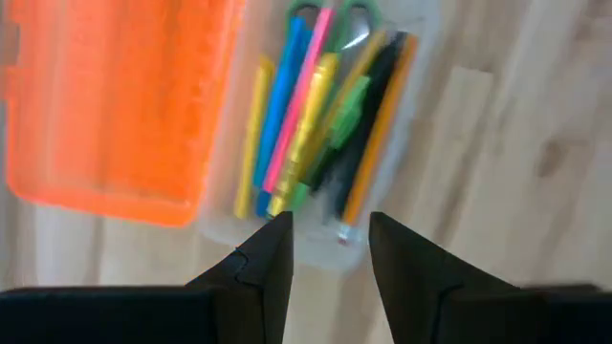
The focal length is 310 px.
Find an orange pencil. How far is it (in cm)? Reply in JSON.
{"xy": [377, 141], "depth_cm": 25.3}
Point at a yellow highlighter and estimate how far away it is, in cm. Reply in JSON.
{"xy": [264, 75], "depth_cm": 23.9}
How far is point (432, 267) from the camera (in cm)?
6.7
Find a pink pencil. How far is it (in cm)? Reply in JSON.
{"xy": [326, 15], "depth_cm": 22.4}
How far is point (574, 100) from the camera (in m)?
0.257
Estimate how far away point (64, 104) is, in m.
0.238
